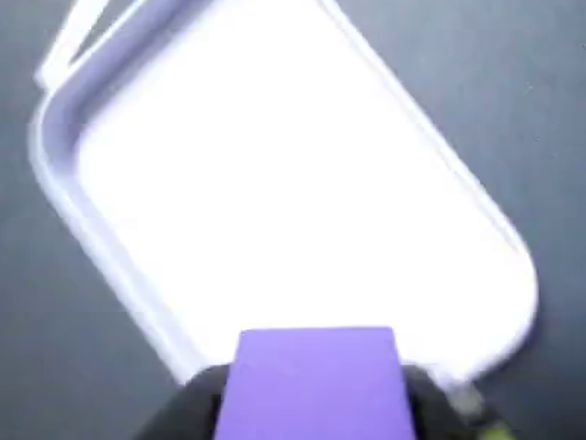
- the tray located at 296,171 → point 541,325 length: 0.075 metres
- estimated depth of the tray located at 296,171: 0.145 metres
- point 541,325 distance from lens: 0.127 metres
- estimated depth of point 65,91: 0.155 metres
